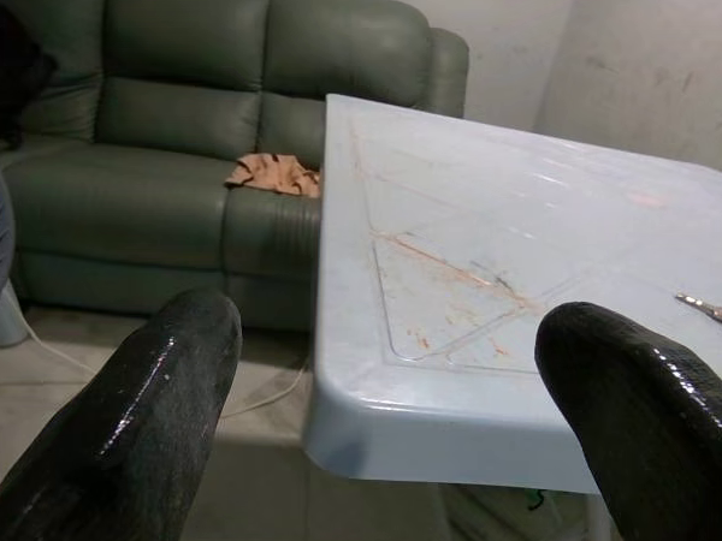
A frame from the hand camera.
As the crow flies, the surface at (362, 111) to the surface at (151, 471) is 77 cm.
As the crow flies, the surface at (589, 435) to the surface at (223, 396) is 7 cm.
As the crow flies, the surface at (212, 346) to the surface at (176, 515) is 3 cm.
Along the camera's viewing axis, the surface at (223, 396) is 9 cm out.
